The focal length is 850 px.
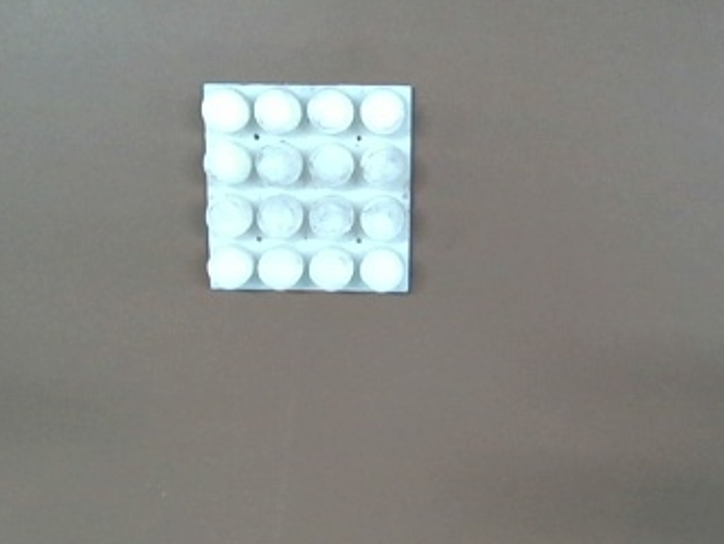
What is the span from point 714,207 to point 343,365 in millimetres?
257

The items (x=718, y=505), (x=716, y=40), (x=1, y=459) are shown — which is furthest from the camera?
(x=1, y=459)

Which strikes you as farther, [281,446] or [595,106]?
[281,446]

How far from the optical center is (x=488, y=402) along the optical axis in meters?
0.557

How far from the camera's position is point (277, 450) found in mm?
575

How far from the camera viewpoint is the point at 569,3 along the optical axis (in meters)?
0.514

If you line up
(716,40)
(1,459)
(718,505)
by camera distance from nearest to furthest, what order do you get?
(716,40), (718,505), (1,459)

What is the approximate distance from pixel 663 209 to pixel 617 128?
5.9 centimetres

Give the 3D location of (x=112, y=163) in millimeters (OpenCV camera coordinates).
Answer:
(-158, -68, 553)

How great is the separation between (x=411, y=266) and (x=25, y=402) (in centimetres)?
28.0

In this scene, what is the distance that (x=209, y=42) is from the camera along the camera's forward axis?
53.6 centimetres

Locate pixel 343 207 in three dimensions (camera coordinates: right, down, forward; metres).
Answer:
(-0.011, -0.039, 0.533)

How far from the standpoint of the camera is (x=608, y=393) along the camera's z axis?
550 mm

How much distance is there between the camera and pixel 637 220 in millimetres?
531

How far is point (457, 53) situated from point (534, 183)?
0.303ft

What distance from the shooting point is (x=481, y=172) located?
535mm

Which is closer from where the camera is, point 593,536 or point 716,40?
point 716,40

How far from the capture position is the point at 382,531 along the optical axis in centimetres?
57.8

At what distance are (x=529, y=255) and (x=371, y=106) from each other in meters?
0.136

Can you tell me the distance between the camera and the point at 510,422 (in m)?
0.558

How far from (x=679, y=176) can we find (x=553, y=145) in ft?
0.264

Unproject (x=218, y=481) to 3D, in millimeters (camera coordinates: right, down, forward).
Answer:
(-99, 145, 582)
